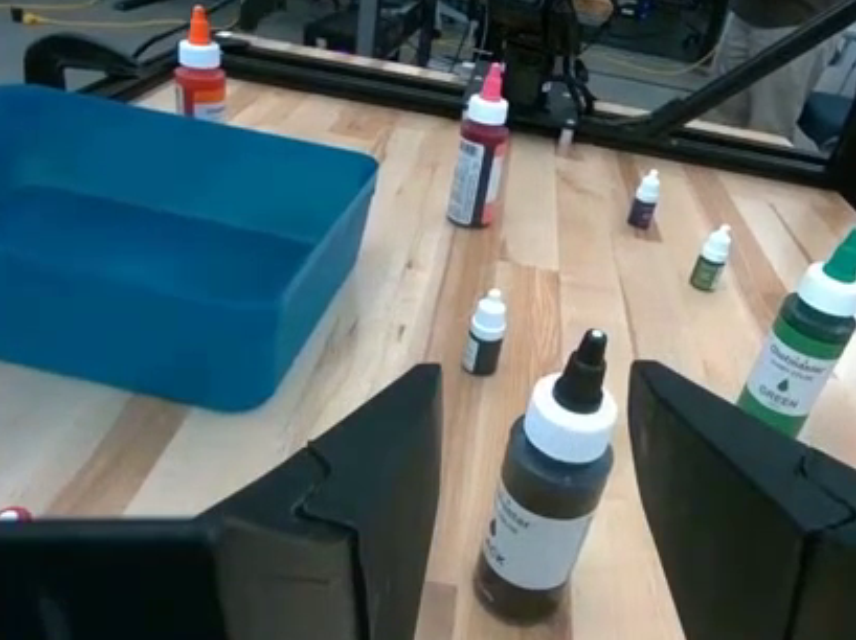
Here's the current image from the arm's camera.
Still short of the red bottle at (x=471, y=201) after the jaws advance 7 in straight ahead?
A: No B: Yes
B

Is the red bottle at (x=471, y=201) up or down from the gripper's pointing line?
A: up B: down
B

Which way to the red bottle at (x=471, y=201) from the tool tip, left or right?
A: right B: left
B

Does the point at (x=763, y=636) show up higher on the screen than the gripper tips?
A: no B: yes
A

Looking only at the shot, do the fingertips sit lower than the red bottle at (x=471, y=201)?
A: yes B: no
A

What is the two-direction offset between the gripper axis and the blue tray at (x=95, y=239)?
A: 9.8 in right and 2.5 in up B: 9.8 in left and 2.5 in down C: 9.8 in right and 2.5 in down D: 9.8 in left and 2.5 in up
B

